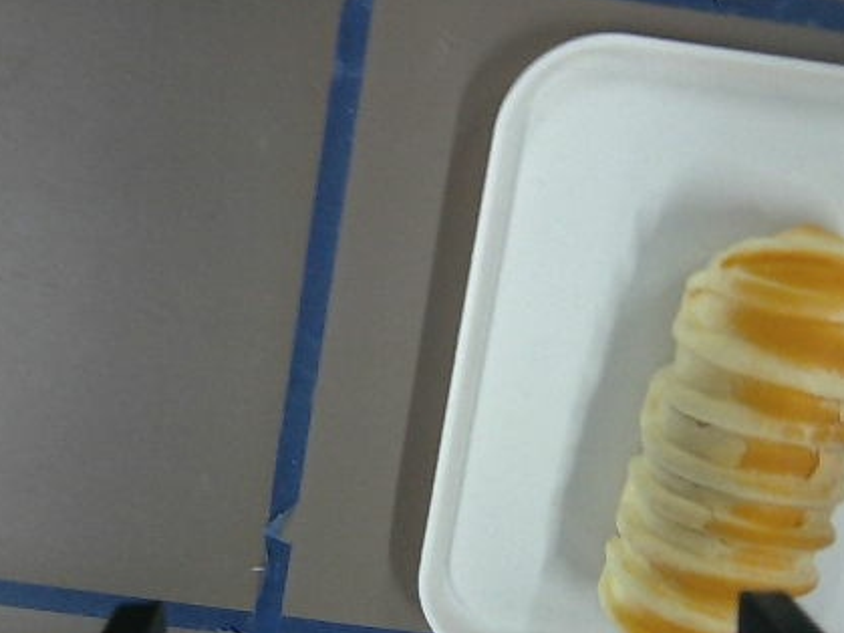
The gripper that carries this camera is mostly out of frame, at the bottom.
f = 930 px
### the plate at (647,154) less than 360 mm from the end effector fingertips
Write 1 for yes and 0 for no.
1

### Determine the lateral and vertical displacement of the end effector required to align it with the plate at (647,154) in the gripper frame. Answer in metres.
right 0.075 m; up 0.086 m

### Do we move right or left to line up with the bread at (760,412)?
right

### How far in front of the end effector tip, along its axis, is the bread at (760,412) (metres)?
about 0.120 m

